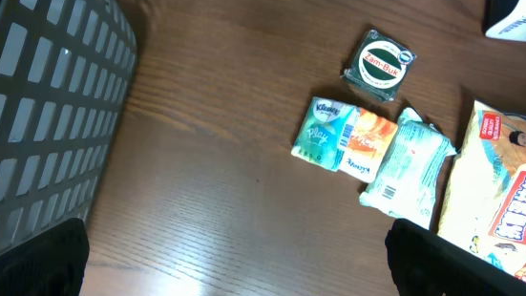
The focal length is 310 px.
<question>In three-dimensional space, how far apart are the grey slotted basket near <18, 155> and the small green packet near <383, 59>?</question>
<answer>~36.2 cm</answer>
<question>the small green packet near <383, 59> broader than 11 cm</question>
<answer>Nope</answer>
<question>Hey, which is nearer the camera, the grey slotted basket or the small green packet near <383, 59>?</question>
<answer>The grey slotted basket</answer>
